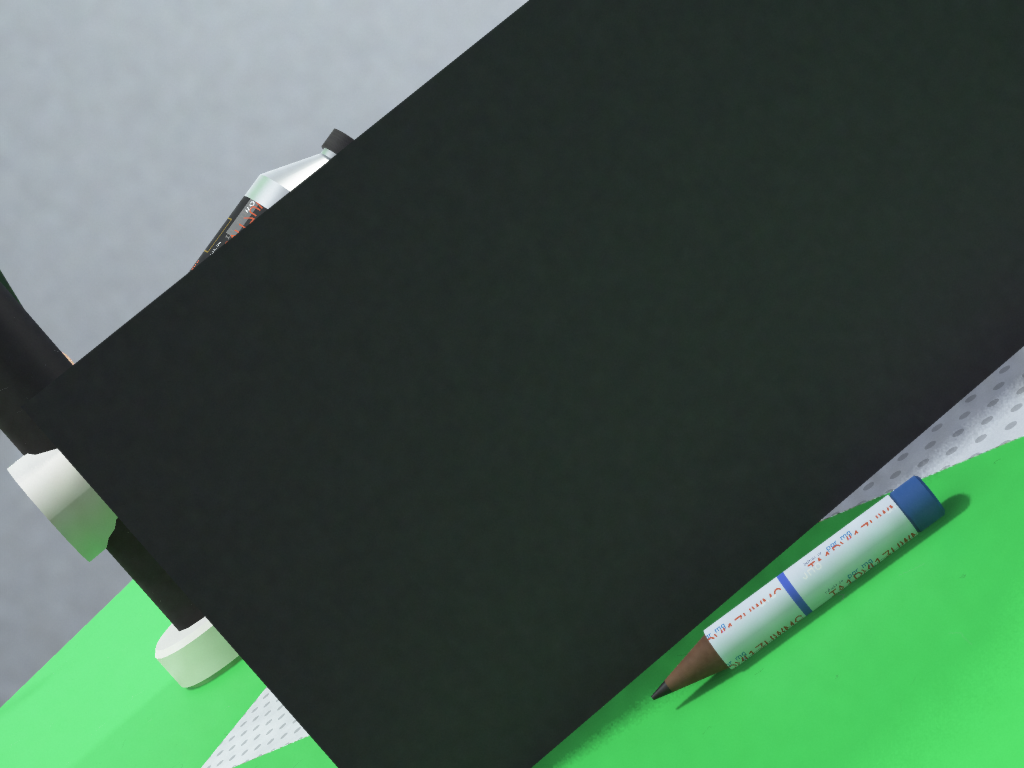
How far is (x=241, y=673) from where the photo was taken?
1010 mm

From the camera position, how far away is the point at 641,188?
0.567 m

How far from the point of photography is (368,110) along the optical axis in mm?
3422

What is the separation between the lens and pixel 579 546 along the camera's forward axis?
575 mm

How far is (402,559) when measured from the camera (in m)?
0.563

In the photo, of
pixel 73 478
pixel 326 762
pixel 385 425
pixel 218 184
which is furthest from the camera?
pixel 218 184

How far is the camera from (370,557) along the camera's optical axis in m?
0.561

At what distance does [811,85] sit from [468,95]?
5.07 inches

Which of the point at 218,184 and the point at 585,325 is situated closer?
the point at 585,325

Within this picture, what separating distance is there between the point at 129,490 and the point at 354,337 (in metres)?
0.095

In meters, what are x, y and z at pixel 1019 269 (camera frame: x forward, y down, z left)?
(0.597, -0.044, -0.195)

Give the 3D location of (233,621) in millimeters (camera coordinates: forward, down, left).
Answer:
(554, 85, 99)

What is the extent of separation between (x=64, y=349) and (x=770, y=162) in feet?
11.877

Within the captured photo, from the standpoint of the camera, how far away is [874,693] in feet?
1.507

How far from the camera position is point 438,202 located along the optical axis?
55.4cm

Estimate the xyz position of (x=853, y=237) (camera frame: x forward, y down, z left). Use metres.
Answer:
(0.584, -0.055, -0.128)

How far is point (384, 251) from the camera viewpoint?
55.2 centimetres

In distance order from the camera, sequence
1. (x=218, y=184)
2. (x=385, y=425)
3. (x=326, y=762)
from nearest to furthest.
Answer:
1. (x=385, y=425)
2. (x=326, y=762)
3. (x=218, y=184)

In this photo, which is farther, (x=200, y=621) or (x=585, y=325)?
(x=200, y=621)

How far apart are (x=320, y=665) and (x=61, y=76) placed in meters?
3.314

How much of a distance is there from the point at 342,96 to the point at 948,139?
2940 mm

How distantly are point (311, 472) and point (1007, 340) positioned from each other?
0.887ft
